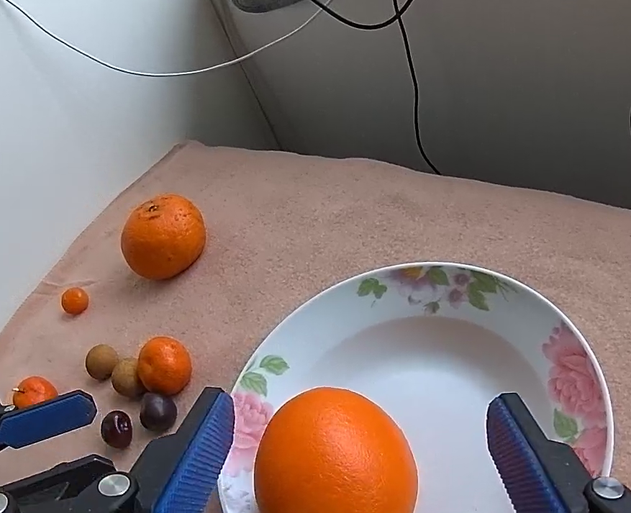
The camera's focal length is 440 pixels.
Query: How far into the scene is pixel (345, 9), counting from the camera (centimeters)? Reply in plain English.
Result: Relative to the camera, pixel (345, 9) sits at a depth of 40.9 centimeters.
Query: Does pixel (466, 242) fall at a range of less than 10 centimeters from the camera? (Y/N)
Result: N.
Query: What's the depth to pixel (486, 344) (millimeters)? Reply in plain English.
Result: In camera coordinates, pixel (486, 344) has a depth of 201 millimeters.
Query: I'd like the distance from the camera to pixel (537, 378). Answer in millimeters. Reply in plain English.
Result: The estimated depth of pixel (537, 378) from the camera is 176 millimeters.
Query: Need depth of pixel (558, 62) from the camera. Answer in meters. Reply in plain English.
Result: The range from the camera to pixel (558, 62) is 0.313 meters.
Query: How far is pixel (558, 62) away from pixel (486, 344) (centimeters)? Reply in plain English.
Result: Taking depth into account, pixel (558, 62) and pixel (486, 344) are 27.0 centimeters apart.
